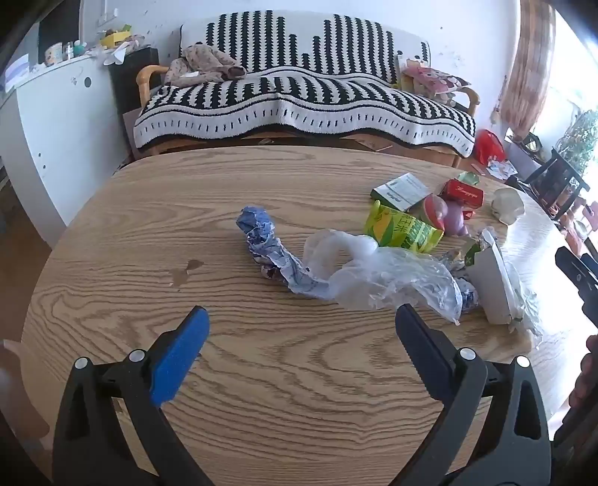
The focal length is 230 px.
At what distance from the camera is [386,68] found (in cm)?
107.2

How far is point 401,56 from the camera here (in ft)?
3.31

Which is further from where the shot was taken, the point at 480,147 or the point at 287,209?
the point at 480,147

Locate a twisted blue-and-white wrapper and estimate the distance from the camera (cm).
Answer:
(269, 247), 21.8 cm

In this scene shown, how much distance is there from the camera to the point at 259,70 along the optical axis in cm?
102.0

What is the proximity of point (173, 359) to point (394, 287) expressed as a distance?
0.15m

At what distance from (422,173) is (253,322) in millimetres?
409

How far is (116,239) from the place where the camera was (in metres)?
0.25

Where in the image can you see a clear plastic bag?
(389, 277)

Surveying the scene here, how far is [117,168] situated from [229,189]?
142.7 centimetres

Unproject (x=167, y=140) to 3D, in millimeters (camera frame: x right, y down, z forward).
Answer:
(-563, -433, 791)

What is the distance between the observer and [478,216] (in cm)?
32.5

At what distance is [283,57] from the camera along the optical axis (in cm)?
100.1

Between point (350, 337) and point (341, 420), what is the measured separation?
0.249ft

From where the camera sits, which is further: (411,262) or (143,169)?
(143,169)

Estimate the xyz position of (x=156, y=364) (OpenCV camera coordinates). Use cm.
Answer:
(-5.0, 4.3, 6.1)

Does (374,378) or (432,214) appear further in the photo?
(432,214)

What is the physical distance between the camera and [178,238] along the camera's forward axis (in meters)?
0.26

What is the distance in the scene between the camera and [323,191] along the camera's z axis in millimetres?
329
